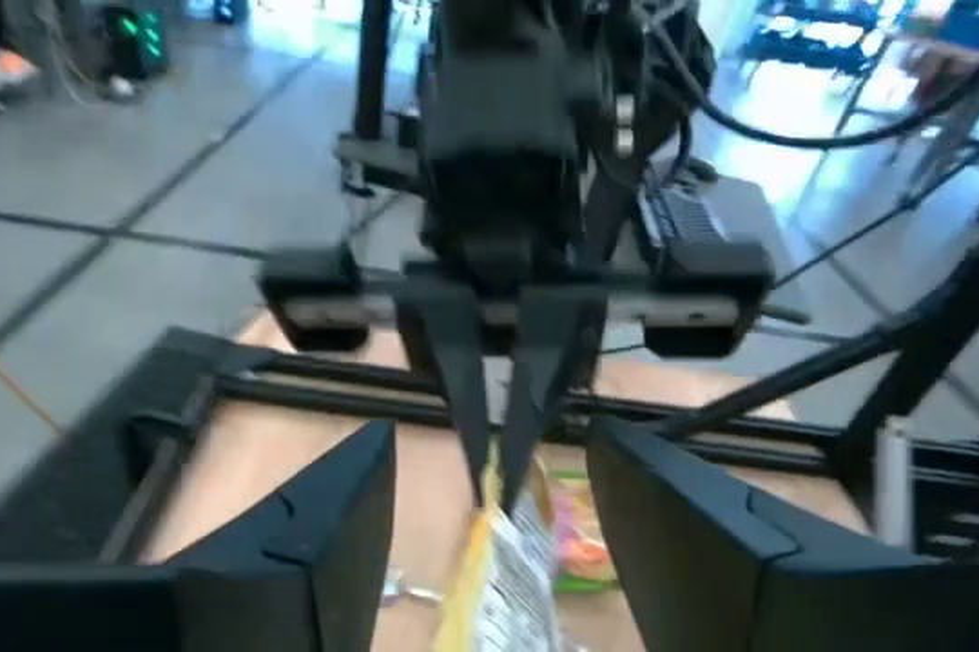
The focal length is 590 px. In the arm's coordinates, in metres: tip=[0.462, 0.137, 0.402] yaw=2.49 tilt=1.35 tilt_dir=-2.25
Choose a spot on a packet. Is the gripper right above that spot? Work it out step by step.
Packet: at (510, 571)
Where the gripper would land: (451, 614)
Offset right in the image ~ 0.017 m
Offset up in the image ~ 0.018 m
Image right, in the arm's axes = (cos(yaw), sin(yaw)) = (cos(2.49), sin(2.49)) = (-0.795, 0.606)
Image up, in the arm's axes = (-sin(yaw), cos(yaw)) = (-0.606, -0.795)
Move = offset right * image right + offset up * image up = 0.017 * (-0.795, 0.606) + 0.018 * (-0.606, -0.795) = (-0.024, -0.004) m
Goal = tip + move = (0.462, 0.137) + (-0.024, -0.004) = (0.438, 0.133) m
Distance to move = sqrt((-0.024)**2 + (-0.004)**2) = 0.024 m
Lined up (within 0.02 m)? 0.024 >= 0.02, so no
